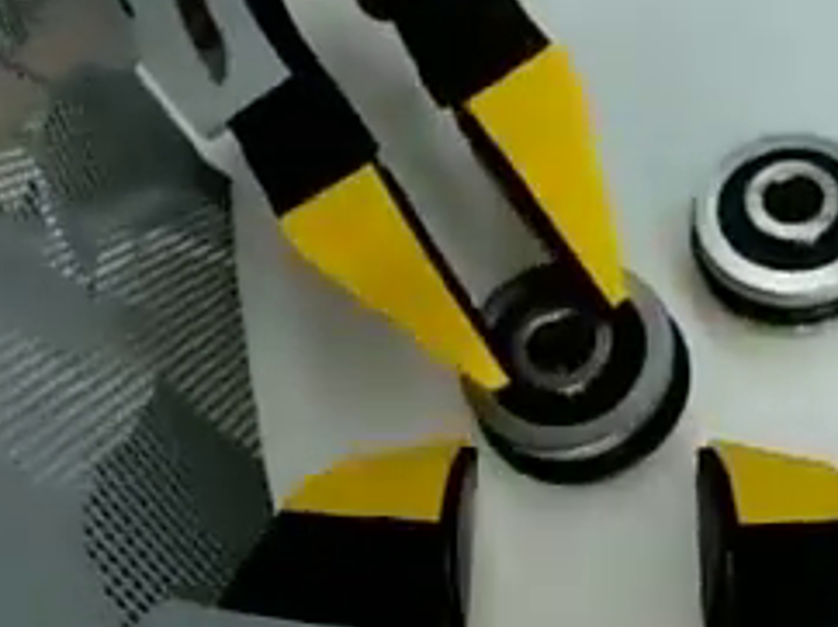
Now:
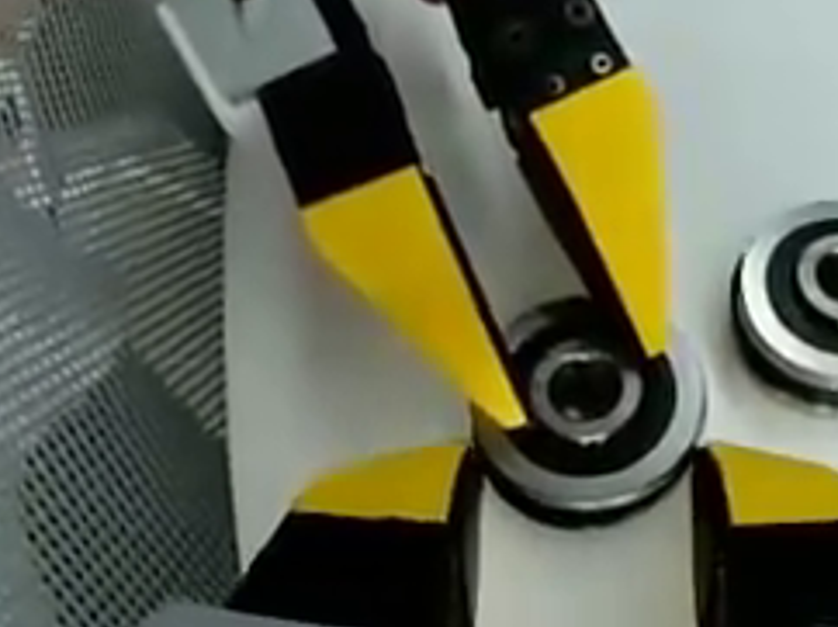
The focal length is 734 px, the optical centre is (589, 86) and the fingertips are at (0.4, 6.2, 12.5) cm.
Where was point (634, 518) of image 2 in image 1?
[624, 471]
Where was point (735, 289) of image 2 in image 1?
[693, 228]
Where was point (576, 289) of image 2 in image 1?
[541, 256]
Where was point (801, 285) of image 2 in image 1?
[751, 215]
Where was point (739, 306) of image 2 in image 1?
[698, 244]
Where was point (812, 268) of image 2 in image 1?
[758, 198]
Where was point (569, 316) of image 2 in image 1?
[539, 283]
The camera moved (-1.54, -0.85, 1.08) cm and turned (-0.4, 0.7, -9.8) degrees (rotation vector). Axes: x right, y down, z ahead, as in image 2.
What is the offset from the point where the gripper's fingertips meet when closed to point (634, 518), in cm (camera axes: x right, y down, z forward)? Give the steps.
In image 1: (624, 471)
Lens distortion: too large to triangulate
Depth by eye ~ 11.8 cm
Right of the camera ~ 0.8 cm
Down from the camera ~ 7.9 cm
Offset = (right, down, depth) - fingertips = (0.8, 7.9, 11.8) - (0.4, 6.2, 12.5) = (0.4, 1.7, -0.7) cm
Between the fingers? maybe
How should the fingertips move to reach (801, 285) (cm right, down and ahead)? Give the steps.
In image 1: (751, 215)
Lens distortion: too large to triangulate
Depth by eye ~ 13.2 cm
Right of the camera ~ 4.0 cm
Down from the camera ~ 3.8 cm
Offset = (right, down, depth) - fingertips = (4.0, 3.8, 13.2) - (0.4, 6.2, 12.5) = (3.6, -2.4, 0.7) cm
Between the fingers? no
